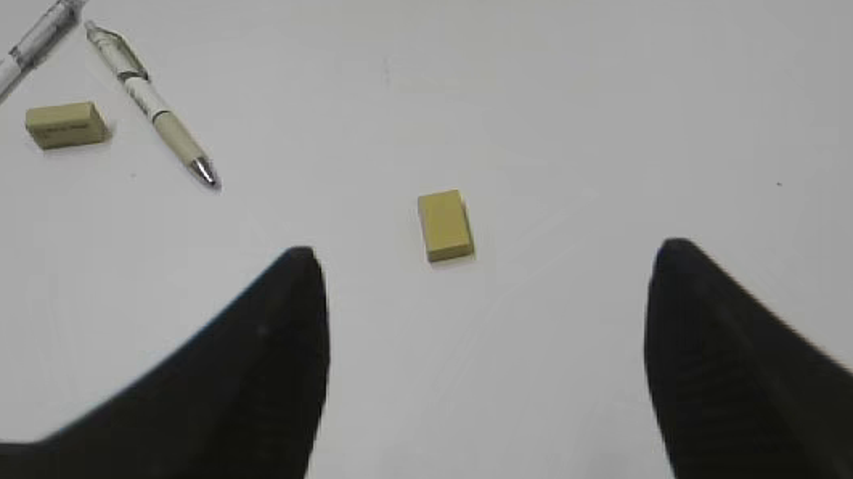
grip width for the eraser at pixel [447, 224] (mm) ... 23
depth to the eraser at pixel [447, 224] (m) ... 0.377
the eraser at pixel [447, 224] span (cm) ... 3.4
